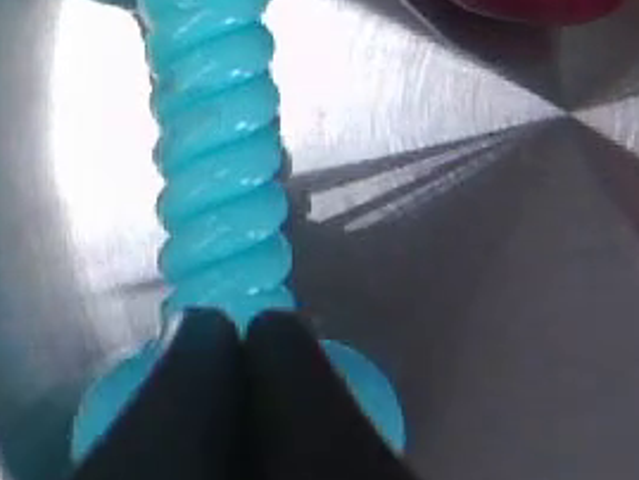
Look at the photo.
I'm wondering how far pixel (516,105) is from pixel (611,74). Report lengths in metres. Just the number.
0.020
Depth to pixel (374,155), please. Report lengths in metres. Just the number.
0.237
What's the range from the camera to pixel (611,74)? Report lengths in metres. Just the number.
0.243
